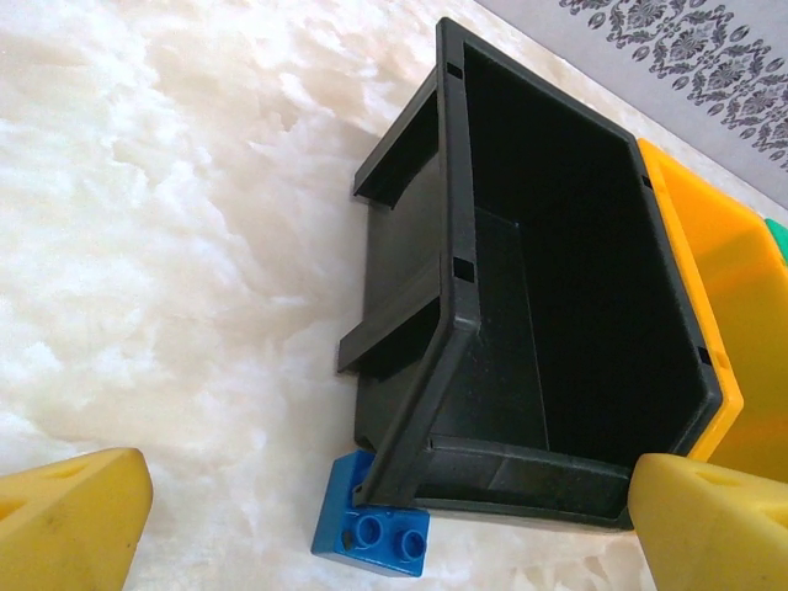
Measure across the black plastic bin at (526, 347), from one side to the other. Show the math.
True span ~ 13.2 cm
Edges: (366, 258), (684, 288)
Span in pixels = sqrt((684 - 366)**2 + (288 - 258)**2) = 319 px
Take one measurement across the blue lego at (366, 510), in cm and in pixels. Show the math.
True span ~ 3.5 cm
Edges: (323, 499), (427, 527)
Span in pixels = sqrt((427 - 323)**2 + (527 - 499)**2) = 108 px
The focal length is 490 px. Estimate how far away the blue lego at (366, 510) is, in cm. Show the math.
Depth = focal length * true span / span in pixels = 490 * 3.5 / 108 = 15.9 cm
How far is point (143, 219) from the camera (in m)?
0.18
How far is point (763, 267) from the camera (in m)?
0.28
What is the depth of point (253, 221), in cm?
20.2
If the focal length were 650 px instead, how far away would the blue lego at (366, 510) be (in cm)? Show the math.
Depth = focal length * true span / span in pixels = 650 * 3.5 / 108 = 21.1 cm
